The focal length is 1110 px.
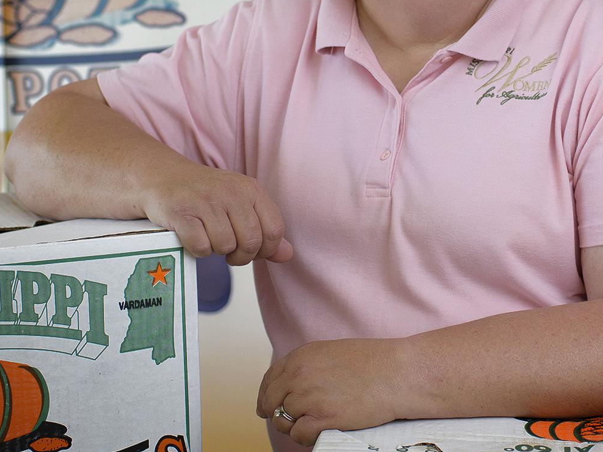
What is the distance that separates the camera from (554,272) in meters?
1.26

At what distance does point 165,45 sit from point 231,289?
0.57 m

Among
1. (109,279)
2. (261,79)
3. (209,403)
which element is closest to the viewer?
(109,279)

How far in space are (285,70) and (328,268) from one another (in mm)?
264

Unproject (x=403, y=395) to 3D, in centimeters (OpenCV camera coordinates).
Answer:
(9, 15, 101)

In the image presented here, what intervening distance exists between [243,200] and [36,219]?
0.74ft

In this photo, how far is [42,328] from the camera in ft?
3.27

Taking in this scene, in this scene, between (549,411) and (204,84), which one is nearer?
(549,411)

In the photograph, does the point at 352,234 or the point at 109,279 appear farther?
the point at 352,234

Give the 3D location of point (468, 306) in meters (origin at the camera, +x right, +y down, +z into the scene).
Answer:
(0.19, 0.09, 1.28)

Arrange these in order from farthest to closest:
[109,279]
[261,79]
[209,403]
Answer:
[209,403]
[261,79]
[109,279]

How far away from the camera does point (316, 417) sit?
1.02 m

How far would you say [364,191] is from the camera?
1.30 meters

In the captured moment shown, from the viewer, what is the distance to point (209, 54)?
1475mm

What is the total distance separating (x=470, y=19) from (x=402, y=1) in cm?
9

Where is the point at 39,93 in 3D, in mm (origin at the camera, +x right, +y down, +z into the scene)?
(-611, -308, 2558)

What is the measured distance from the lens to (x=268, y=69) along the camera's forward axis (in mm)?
1414

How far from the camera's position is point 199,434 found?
108 cm

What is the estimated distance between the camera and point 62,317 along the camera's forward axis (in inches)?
39.5

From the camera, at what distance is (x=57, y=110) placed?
139cm

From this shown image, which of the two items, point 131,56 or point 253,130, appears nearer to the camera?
point 253,130

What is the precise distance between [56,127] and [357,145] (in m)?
0.37

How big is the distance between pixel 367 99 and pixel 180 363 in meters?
0.44
